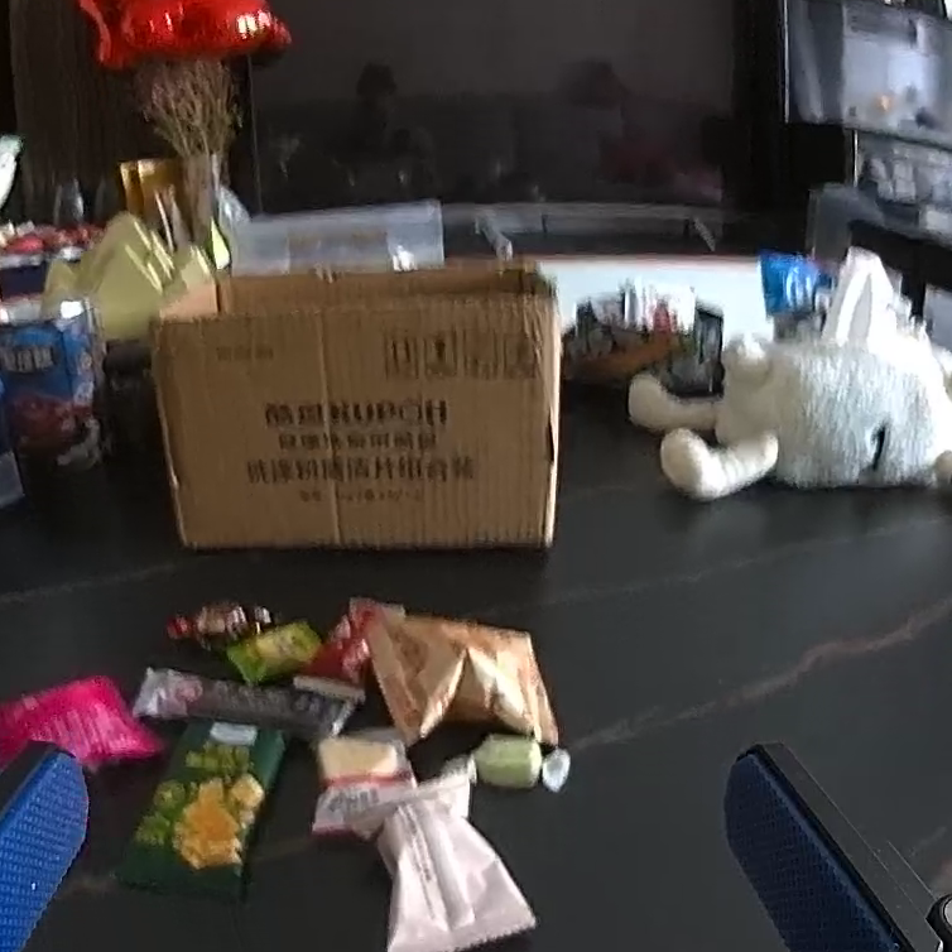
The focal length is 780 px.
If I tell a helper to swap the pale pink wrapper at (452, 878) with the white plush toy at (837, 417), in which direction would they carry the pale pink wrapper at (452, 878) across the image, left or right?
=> right
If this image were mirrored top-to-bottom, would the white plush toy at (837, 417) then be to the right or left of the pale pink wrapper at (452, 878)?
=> right
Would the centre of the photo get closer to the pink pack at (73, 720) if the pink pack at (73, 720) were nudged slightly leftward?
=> no
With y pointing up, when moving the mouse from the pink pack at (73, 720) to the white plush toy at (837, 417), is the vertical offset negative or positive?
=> positive
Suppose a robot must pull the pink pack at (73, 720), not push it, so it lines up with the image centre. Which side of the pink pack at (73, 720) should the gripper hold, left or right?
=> right
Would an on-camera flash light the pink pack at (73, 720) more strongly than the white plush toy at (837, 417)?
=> yes
